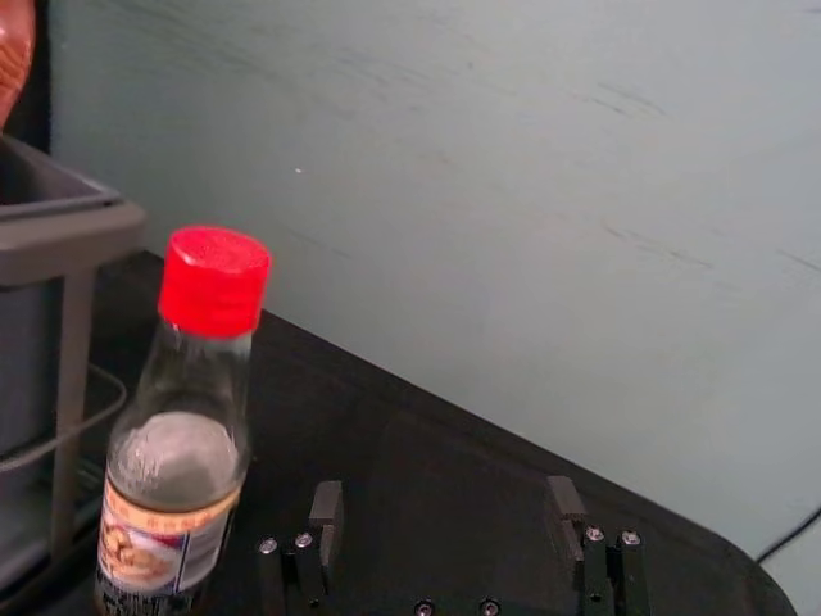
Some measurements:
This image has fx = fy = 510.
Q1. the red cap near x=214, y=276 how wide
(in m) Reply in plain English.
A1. A grasp on the red cap near x=214, y=276 requires a jaw opening of about 0.027 m.

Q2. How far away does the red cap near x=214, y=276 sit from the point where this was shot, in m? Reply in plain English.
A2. The red cap near x=214, y=276 appears at a camera distance of 0.135 m.

